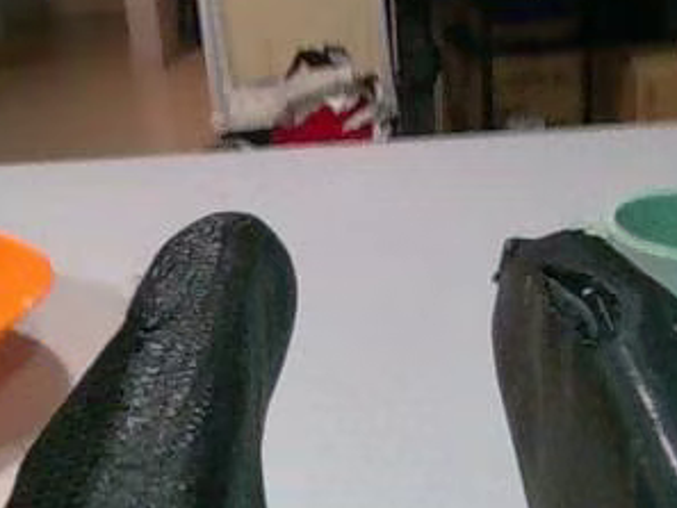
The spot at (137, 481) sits 61 mm from the camera.
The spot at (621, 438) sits 67 mm from the camera.
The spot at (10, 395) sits 492 mm from the camera.
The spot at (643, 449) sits 65 mm from the camera.
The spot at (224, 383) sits 69 mm from the camera.
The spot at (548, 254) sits 88 mm from the camera.
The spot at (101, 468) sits 61 mm from the camera.
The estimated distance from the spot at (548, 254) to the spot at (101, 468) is 47 mm.
